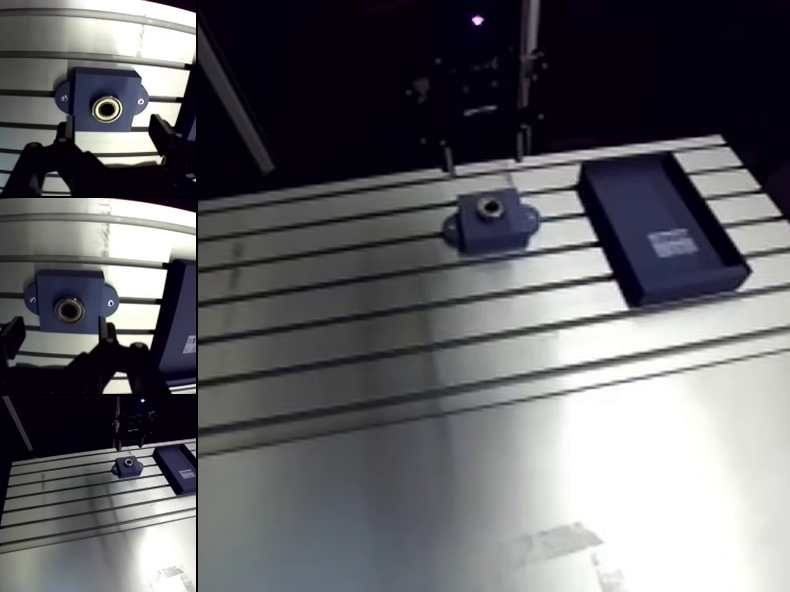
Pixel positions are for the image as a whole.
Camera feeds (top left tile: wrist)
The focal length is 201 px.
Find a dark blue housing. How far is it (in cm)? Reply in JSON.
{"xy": [105, 83], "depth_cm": 21.8}
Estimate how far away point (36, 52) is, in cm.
23.1
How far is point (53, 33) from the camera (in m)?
0.21
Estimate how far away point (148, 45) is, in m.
0.22
